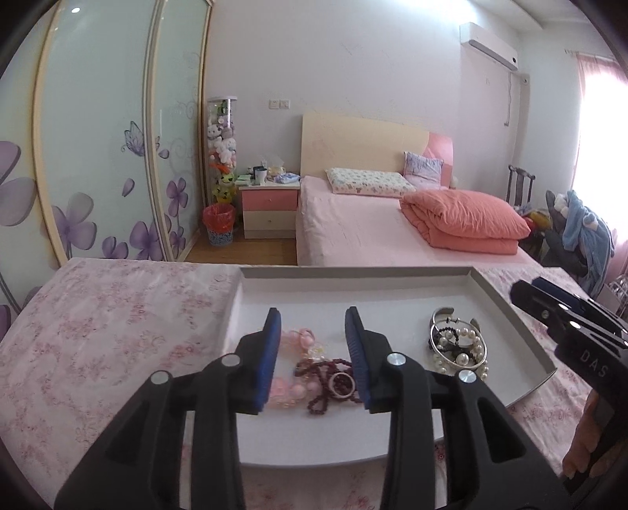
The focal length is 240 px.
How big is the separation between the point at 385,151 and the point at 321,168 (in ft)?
1.951

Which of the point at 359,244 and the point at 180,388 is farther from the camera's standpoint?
the point at 359,244

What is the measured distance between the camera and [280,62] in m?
1.517

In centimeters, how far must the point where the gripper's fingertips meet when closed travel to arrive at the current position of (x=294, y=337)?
8.6

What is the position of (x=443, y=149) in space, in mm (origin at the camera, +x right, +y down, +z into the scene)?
(1256, -1026, 1910)

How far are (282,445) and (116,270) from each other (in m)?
0.347

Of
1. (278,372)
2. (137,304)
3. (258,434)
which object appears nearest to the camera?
(258,434)

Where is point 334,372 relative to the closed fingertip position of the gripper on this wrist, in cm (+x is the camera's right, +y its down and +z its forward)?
(1.7, 5.8, 4.6)

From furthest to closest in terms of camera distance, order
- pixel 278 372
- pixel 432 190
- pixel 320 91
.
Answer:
pixel 320 91 → pixel 432 190 → pixel 278 372

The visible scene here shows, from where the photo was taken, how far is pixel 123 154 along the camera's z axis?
817mm

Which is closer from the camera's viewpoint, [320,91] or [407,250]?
[407,250]

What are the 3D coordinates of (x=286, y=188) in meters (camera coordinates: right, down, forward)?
(-0.199, -0.502, 1.743)

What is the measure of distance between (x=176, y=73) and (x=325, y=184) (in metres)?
1.428

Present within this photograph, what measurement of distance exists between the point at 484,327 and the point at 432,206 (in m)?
0.991

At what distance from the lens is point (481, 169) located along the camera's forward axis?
6.873ft

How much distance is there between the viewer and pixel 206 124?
1650mm

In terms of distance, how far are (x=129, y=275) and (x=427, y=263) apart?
1.024 m

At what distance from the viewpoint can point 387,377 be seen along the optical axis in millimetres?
71

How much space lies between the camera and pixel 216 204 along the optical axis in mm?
1844

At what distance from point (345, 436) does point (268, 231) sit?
1.833m

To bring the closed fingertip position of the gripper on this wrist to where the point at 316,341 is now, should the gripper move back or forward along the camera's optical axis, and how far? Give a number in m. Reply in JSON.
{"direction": "forward", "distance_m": 0.092}

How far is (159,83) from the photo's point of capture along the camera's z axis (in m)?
0.922

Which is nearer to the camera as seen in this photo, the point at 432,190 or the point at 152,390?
the point at 152,390

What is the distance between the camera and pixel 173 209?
1424 millimetres

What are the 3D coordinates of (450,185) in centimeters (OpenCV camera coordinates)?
(136.3, -69.9, 205.3)

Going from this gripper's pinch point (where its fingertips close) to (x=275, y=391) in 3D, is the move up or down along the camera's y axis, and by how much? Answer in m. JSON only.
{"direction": "down", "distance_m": 0.070}

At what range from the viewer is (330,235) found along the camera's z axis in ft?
3.630
